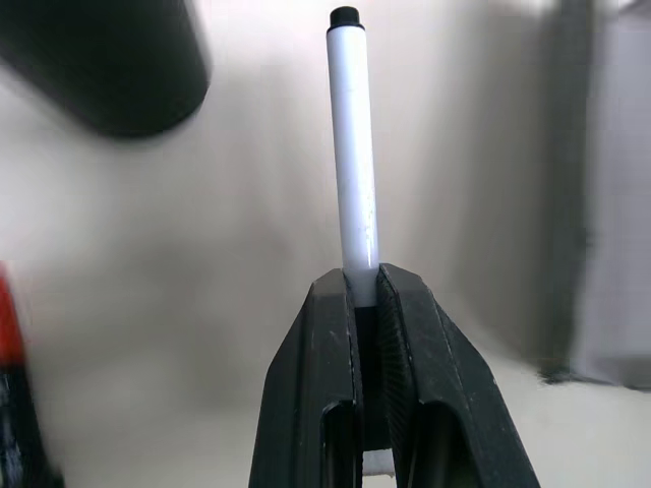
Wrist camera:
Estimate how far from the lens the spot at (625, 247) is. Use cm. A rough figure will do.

The camera is 14 centimeters from the spot at (625, 247).

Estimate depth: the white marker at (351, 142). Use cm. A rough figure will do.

Somewhere near 9 centimeters.

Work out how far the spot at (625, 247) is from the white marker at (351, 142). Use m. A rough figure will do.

Estimated: 0.11 meters.

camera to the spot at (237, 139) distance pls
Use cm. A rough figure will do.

Its depth is about 15 centimeters.

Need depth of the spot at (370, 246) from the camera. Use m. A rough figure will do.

The camera is 0.09 meters from the spot at (370, 246).

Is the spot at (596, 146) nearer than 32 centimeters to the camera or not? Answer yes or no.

Yes.

